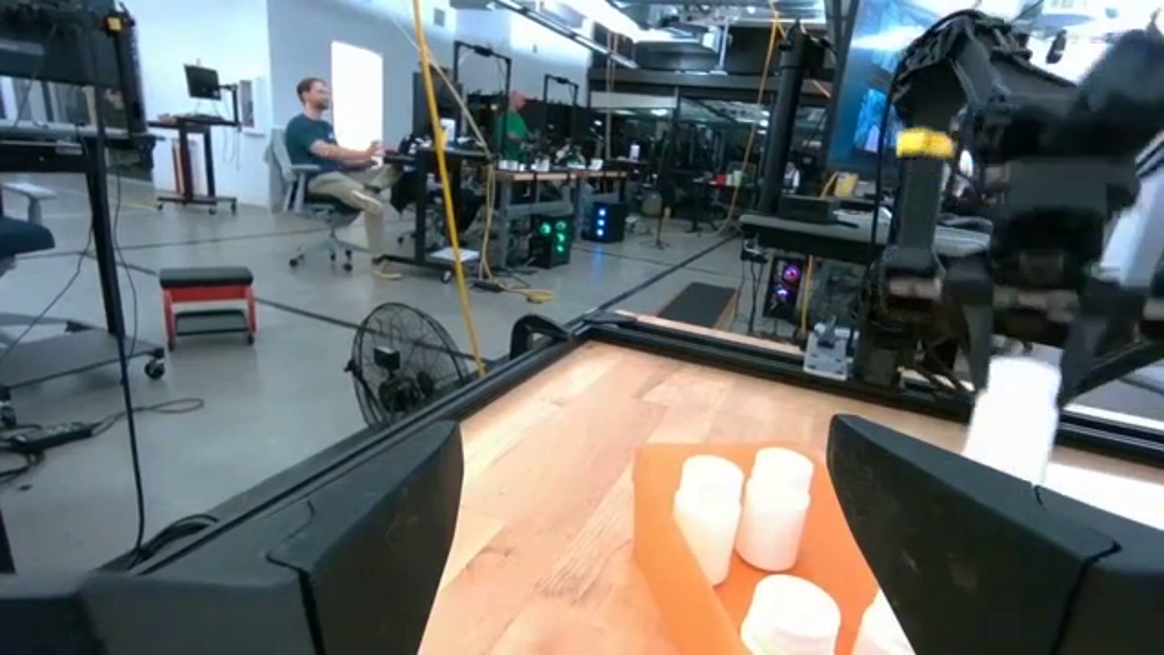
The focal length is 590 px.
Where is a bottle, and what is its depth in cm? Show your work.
Location: (704, 512)
Edges: (674, 514), (736, 524)
Size in pixels = √((736 − 674)² + (524 − 514)²) = 63 px
True size ≈ 3.8 cm
Distance = focal length × true size / size in pixels = 590 × 3.8 / 63 = 35.6 cm
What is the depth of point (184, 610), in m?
0.04
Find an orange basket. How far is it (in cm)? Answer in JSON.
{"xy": [701, 608], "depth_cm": 29.2}
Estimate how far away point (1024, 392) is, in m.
0.33
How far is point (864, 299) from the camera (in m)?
0.69
